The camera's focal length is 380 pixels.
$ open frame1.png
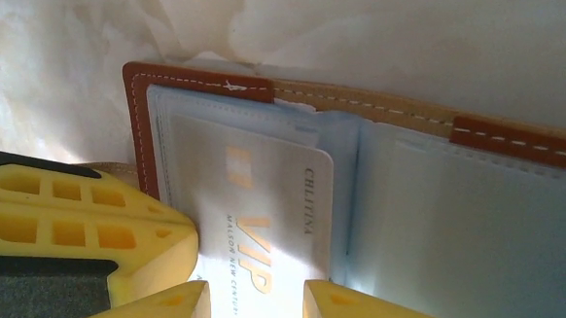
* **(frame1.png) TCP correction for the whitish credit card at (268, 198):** right: 0.1 inches, up: 0.8 inches
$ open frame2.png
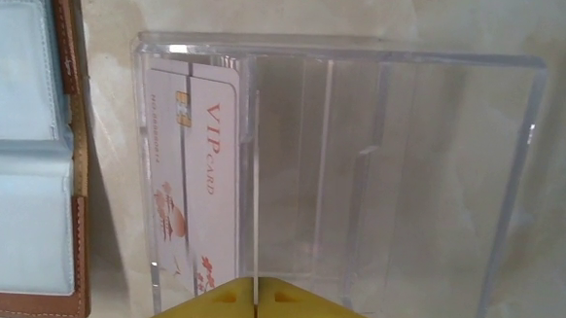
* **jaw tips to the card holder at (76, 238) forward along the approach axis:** 2.5 inches
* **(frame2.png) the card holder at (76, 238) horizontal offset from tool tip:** left: 3.0 inches
